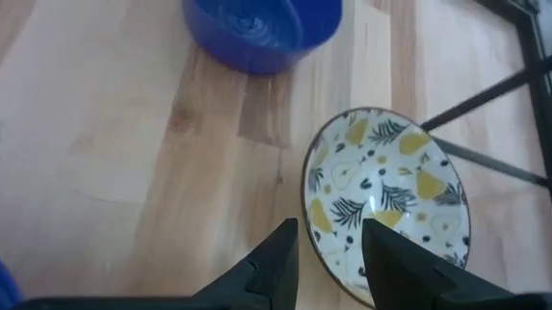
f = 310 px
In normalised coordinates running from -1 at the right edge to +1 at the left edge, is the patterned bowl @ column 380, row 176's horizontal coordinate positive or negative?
Negative
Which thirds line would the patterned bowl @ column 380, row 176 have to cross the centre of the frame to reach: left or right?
Left
